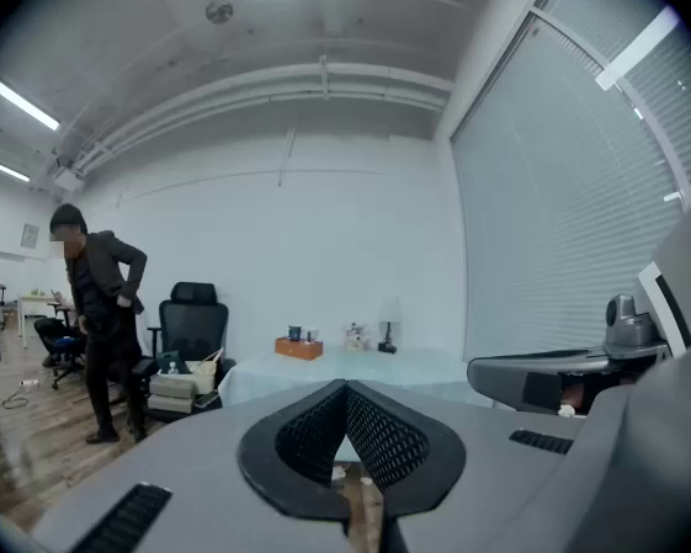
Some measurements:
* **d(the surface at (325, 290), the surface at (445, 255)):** 3.1 ft
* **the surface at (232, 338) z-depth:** 4.1 ft
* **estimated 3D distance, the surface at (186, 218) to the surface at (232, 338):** 3.9 ft
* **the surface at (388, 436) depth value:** 0.2 ft
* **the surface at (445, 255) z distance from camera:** 4.4 ft
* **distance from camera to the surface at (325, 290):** 4.3 ft
